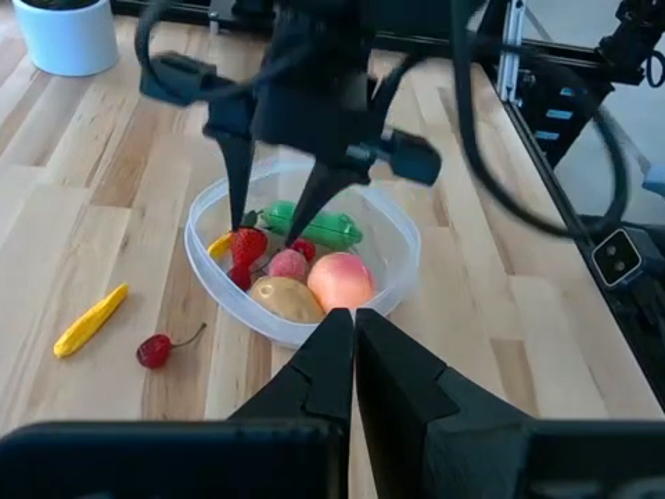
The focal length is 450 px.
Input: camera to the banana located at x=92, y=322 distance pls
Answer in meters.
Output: 0.318 m
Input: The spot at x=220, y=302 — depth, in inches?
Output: 13.4 in
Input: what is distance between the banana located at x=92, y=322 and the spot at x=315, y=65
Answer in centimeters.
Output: 23.6 cm
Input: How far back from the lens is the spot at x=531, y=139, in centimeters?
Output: 59.7 cm
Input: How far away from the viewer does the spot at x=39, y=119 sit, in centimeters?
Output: 45.3 cm
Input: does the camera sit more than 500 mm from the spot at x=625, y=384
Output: no
